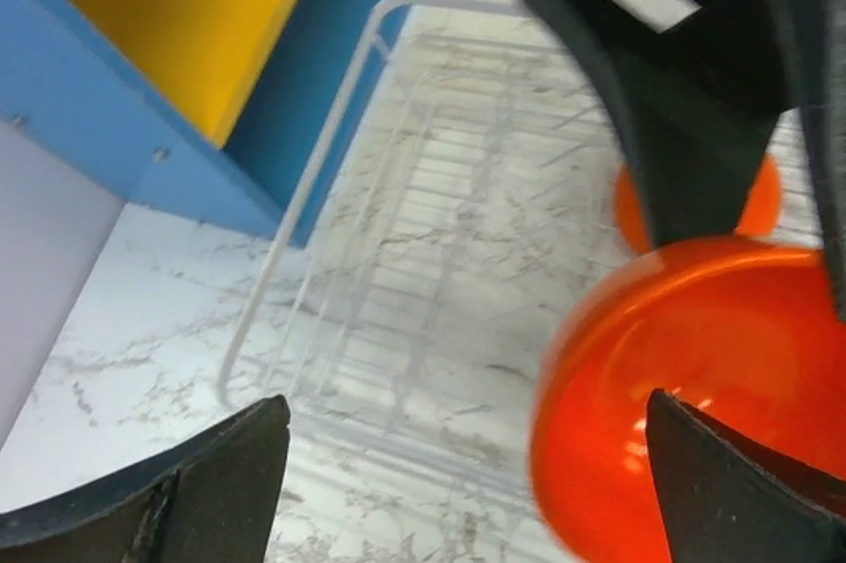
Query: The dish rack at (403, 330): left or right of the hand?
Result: The dish rack at (403, 330)? left.
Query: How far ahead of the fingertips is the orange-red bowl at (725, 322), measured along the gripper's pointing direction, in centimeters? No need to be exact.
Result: The orange-red bowl at (725, 322): 4 centimeters.
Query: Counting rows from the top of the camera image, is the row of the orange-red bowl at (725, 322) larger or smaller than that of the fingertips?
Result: The row number is smaller for the orange-red bowl at (725, 322).
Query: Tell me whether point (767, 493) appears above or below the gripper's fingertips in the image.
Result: In the image, point (767, 493) is below the gripper's fingertips.
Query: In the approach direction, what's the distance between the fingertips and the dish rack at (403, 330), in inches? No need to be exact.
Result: Roughly 9 inches ahead of the tips.
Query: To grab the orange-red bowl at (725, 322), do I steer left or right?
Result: For the orange-red bowl at (725, 322), it's right.
